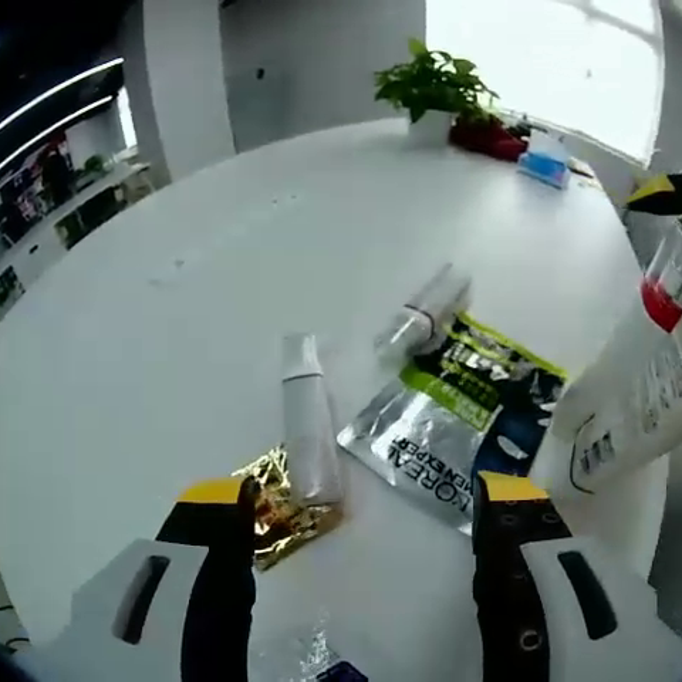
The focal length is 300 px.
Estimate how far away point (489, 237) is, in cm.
35.3
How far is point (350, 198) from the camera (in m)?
0.443
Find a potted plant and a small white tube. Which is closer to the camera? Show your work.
Potted plant: at (431, 95), depth: about 59.3 cm
Small white tube: at (314, 469), depth: about 14.9 cm
Depths: 14.9 < 59.3
Closer to the camera: small white tube
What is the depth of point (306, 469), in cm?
14.8
